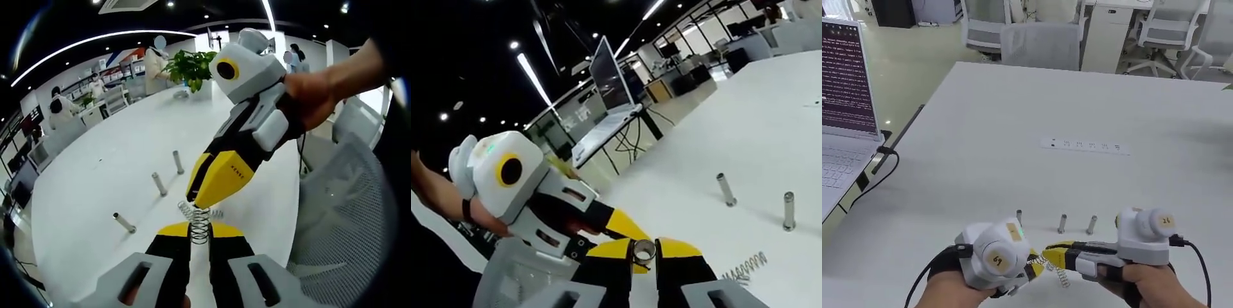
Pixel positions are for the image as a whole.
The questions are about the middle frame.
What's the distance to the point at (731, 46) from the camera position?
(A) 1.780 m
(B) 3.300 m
(B) 3.300 m

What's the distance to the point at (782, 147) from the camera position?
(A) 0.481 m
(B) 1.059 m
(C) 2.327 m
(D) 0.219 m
(D) 0.219 m

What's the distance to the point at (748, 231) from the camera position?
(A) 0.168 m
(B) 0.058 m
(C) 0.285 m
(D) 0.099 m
(A) 0.168 m

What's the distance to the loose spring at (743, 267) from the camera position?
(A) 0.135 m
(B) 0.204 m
(A) 0.135 m

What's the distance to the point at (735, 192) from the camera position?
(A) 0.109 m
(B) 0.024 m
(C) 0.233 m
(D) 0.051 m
(C) 0.233 m

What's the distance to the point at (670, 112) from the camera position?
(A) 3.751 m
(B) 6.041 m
(A) 3.751 m

